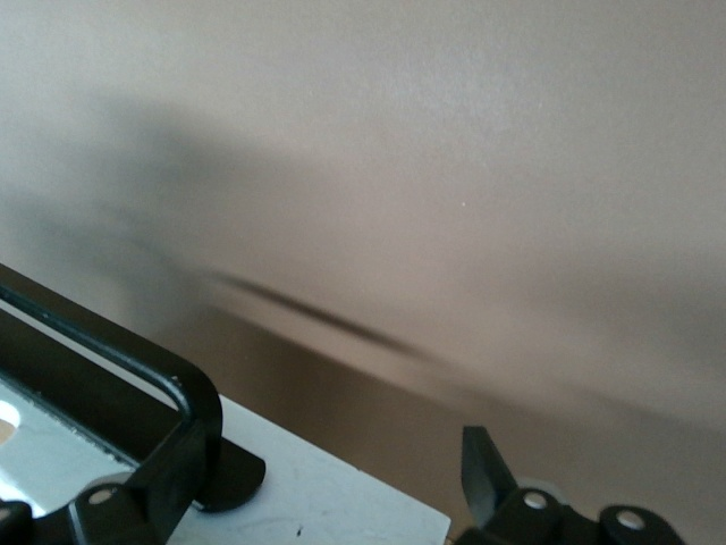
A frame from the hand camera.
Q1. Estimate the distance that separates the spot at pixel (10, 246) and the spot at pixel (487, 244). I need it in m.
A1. 0.475 metres

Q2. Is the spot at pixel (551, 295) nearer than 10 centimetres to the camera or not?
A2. no

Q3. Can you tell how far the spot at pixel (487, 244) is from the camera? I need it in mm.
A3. 242 millimetres

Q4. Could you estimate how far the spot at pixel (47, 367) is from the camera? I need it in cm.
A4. 15.7 centimetres

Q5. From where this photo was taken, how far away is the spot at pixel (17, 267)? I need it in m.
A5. 0.447 metres

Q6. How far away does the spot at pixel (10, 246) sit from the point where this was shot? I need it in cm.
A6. 44.4 centimetres

